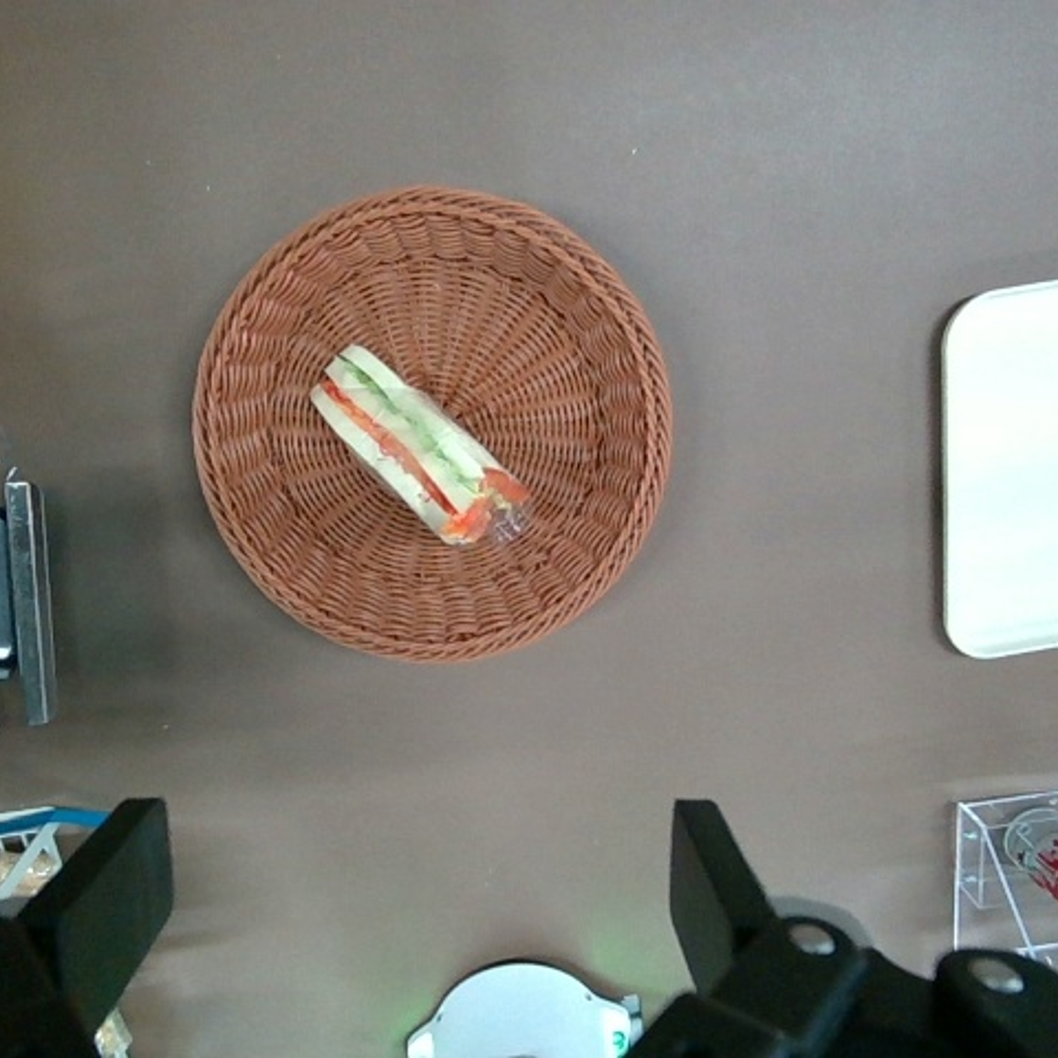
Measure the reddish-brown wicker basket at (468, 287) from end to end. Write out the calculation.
Actual size: about 29.0 cm
Edges: (265, 257), (601, 593)
Size in the image = sqrt((601 - 265)^2 + (593 - 257)^2) = 475 px
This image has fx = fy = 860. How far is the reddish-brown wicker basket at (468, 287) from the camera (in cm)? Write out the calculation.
Distance = focal length * actual size / size in the image = 860 * 29.0 / 475 = 52.5 cm
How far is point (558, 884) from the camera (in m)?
0.687
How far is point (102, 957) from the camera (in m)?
0.123
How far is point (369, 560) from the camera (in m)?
0.587
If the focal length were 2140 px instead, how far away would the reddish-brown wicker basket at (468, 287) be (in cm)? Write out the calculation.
Distance = focal length * actual size / size in the image = 2140 * 29.0 / 475 = 130.7 cm
